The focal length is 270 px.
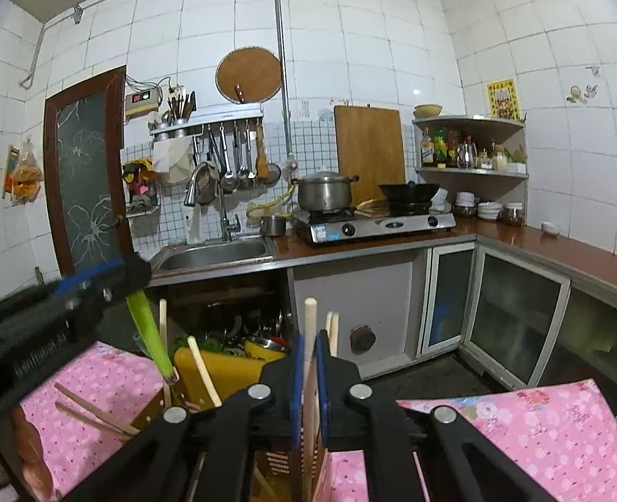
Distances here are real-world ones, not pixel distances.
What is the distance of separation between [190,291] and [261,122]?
0.905 metres

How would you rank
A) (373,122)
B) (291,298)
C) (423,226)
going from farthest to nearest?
(373,122) > (423,226) > (291,298)

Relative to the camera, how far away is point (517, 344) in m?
0.926

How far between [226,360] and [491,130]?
1848 mm

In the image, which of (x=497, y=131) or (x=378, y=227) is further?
(x=497, y=131)

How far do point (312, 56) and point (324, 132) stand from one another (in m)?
0.492

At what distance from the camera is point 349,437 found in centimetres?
6.4

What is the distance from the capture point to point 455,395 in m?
1.061

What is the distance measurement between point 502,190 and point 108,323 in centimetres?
271.8

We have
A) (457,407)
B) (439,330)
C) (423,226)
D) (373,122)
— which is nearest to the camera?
(457,407)

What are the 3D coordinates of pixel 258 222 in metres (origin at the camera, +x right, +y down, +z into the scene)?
(-0.258, -0.147, 1.407)

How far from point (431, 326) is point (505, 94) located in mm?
1541

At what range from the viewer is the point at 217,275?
35.26 inches

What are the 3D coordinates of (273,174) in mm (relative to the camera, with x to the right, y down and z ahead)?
(-182, -400, 1384)

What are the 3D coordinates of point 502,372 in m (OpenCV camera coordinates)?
(0.936, 0.568, 0.975)

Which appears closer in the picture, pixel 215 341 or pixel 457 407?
pixel 457 407

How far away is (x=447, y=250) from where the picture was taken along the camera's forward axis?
1111 millimetres

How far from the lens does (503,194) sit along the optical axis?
142.3cm

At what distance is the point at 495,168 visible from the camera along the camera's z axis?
127.9cm

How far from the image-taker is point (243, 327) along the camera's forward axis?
1294 millimetres

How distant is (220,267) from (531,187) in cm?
172.7

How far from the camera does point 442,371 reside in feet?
4.069

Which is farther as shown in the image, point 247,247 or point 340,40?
point 340,40
